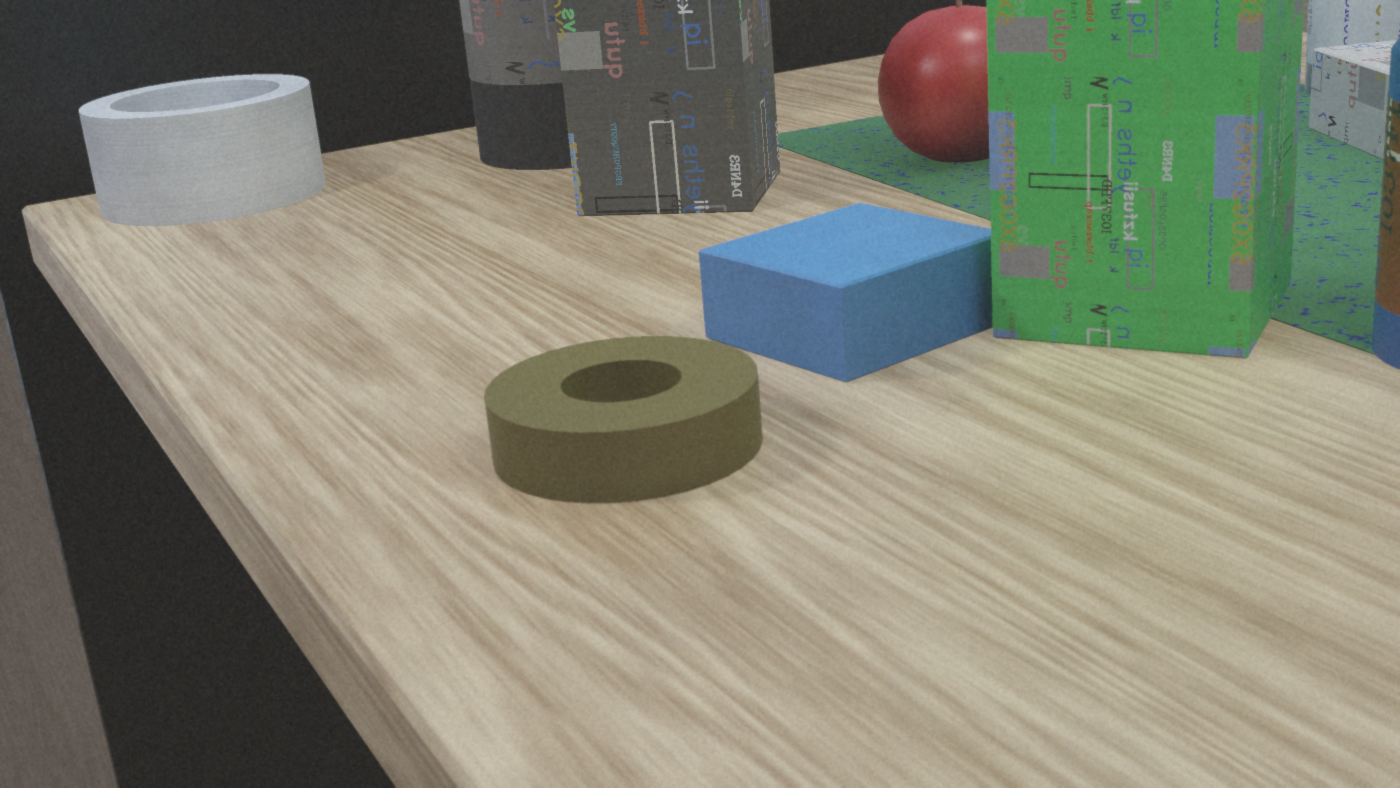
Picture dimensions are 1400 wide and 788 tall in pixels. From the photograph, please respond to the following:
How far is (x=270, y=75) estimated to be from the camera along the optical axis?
794 mm

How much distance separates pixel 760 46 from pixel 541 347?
8.45 inches

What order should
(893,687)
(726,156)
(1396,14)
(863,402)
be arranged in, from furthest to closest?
(1396,14)
(726,156)
(863,402)
(893,687)

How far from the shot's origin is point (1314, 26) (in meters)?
0.771

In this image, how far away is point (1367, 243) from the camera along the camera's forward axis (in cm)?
55.4

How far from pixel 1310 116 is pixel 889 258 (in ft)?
1.070

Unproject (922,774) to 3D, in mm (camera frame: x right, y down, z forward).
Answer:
(39, 66, 285)

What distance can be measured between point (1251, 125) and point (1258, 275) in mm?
46

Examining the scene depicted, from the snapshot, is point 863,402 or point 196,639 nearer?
point 863,402

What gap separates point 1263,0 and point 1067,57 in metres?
0.053

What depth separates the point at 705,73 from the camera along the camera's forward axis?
2.121 ft

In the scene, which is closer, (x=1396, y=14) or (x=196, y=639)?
(x=1396, y=14)

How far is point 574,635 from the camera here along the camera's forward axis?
34.3cm

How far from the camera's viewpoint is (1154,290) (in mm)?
466

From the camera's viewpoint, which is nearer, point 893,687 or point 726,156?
point 893,687

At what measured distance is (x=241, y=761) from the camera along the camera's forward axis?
1.052 metres

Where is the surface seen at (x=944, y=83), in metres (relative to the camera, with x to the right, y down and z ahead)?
(0.100, -0.127, 0.674)

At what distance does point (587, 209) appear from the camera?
677 mm

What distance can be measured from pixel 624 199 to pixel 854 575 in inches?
13.48

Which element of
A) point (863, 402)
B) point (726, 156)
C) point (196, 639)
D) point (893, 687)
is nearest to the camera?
point (893, 687)

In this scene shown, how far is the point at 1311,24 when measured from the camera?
30.48 inches

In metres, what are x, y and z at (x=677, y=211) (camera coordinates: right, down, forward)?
(-0.009, -0.074, 0.669)
